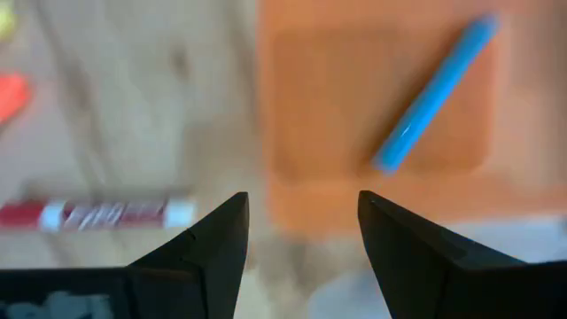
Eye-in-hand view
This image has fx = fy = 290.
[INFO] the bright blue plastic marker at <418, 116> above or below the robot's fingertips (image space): above
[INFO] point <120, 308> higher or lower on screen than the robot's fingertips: lower
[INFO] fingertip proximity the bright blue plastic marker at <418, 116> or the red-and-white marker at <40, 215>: the bright blue plastic marker
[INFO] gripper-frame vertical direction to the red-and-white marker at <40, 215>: down
